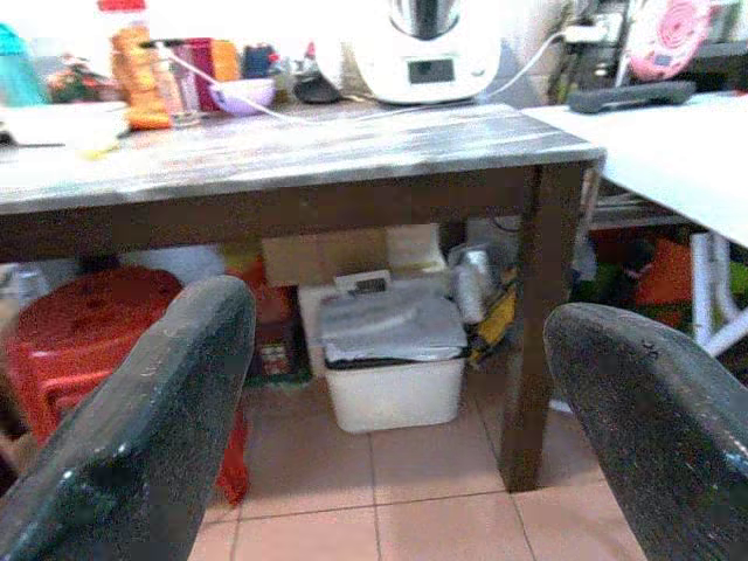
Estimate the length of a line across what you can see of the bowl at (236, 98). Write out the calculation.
Actual size ~ 12.3 cm
Edge pixels: (214, 100), (273, 95)
Size in the image = sqrt((273 - 214)**2 + (100 - 95)**2) = 59 px
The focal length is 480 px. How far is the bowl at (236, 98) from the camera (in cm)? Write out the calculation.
Depth = focal length * actual size / size in the image = 480 * 12.3 / 59 = 100.1 cm
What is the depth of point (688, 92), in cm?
81.6
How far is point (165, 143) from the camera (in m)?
0.809
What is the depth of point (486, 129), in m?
0.727
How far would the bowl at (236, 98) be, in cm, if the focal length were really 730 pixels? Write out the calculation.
Depth = focal length * actual size / size in the image = 730 * 12.3 / 59 = 152.2 cm
